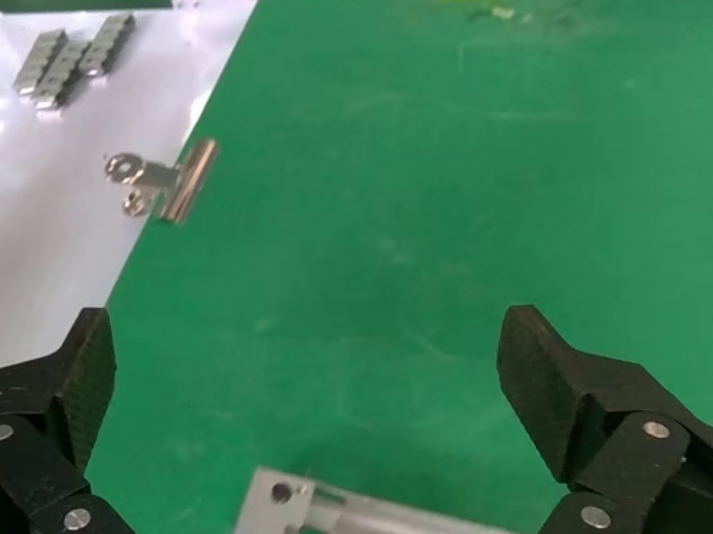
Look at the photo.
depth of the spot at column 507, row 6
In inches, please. It's 19.1 in away.
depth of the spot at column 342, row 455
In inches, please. It's 10.2 in away.
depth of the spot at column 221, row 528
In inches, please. It's 9.3 in away.
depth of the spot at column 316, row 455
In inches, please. It's 10.2 in away.
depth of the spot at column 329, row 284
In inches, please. It's 12.6 in away.
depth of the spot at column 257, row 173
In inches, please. It's 14.7 in away.
